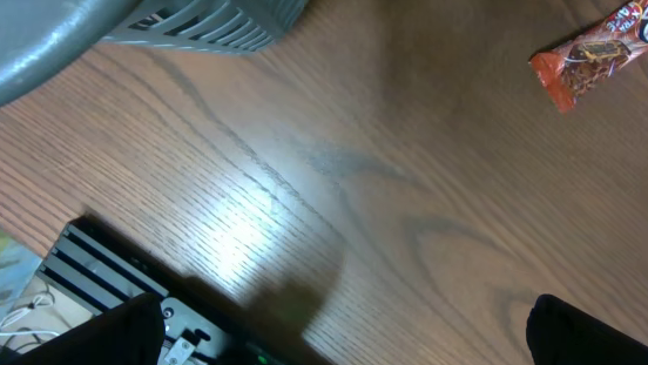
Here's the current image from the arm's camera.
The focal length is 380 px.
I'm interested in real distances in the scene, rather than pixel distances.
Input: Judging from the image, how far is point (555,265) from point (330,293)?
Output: 8.2 in
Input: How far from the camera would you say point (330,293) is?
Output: 13.9 in
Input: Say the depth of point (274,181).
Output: 13.3 in
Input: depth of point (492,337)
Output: 13.7 in
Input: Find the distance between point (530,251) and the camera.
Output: 13.1 in
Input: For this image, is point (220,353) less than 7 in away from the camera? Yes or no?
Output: no
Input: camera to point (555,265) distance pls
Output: 13.1 in
